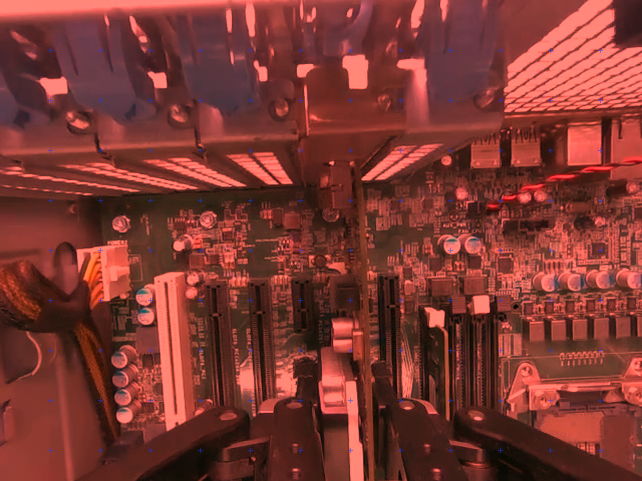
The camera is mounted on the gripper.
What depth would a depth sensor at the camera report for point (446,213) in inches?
7.4
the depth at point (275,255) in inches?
7.4
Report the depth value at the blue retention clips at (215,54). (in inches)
2.5
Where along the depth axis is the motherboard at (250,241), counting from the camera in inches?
7.4
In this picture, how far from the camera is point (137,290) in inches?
7.5
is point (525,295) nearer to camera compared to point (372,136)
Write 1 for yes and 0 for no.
0
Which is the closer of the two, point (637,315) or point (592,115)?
point (592,115)
